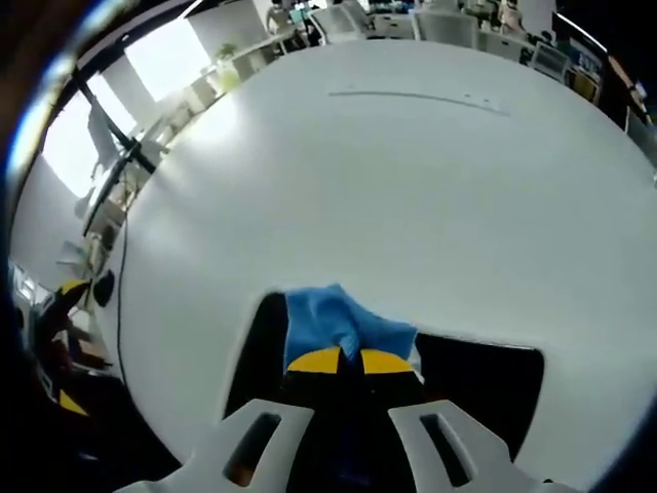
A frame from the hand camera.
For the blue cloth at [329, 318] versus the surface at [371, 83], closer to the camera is the blue cloth at [329, 318].
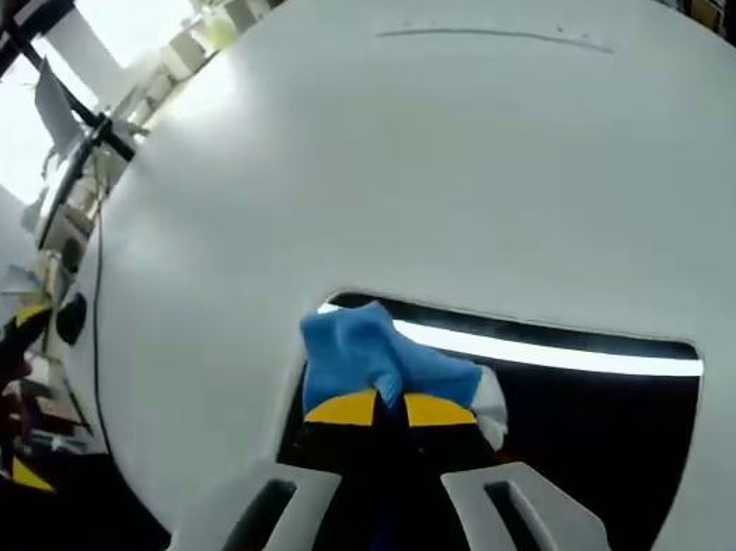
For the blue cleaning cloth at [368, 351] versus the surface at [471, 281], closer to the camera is the blue cleaning cloth at [368, 351].
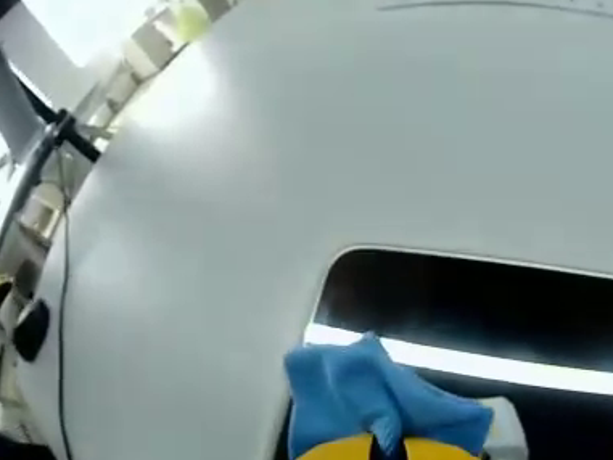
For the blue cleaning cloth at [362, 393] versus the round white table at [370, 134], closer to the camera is the blue cleaning cloth.
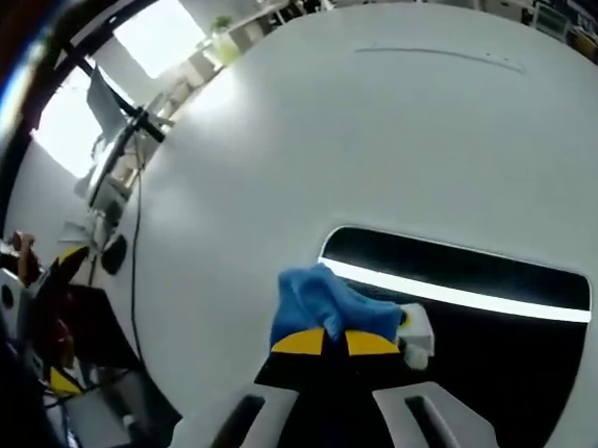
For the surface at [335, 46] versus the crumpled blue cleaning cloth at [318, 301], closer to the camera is the crumpled blue cleaning cloth at [318, 301].
